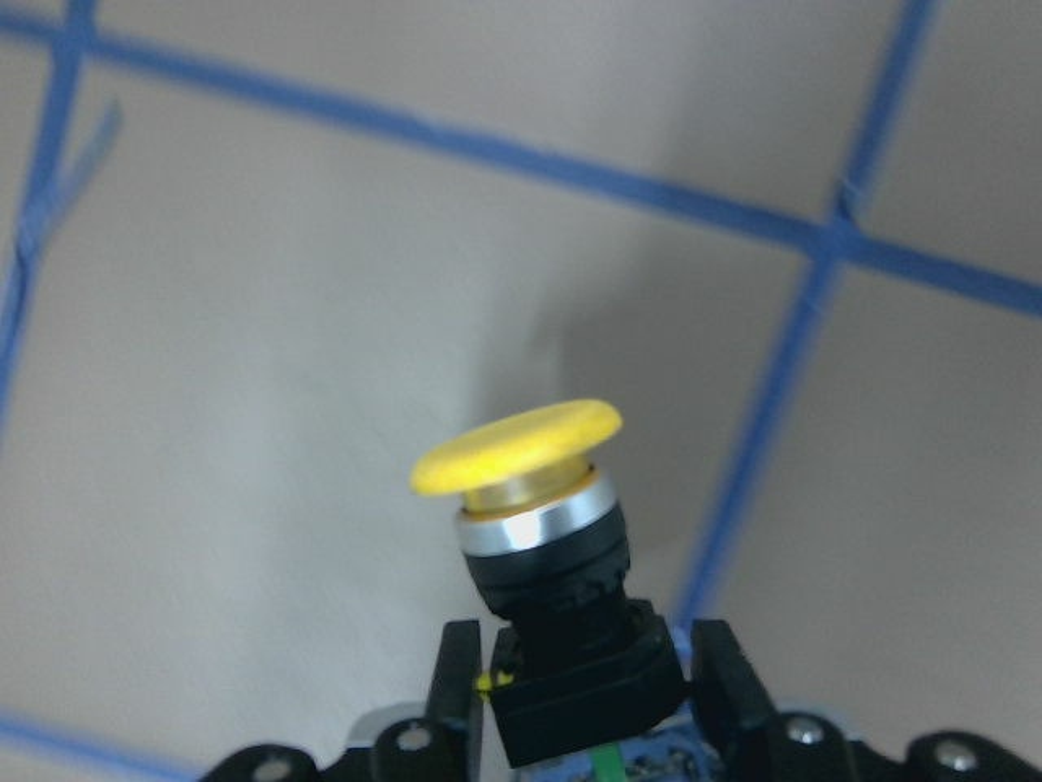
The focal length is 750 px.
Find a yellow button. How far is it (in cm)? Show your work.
Position in the image: (523, 443)
Edges: (410, 481), (617, 412)
Apparent size = sqrt((617 - 410)^2 + (481 - 412)^2) = 218 px
True size: about 4.7 cm
Depth = focal length * true size / apparent size = 750 * 4.7 / 218 = 16.2 cm
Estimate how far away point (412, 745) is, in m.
0.11
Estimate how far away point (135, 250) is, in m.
0.26
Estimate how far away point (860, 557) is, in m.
0.27
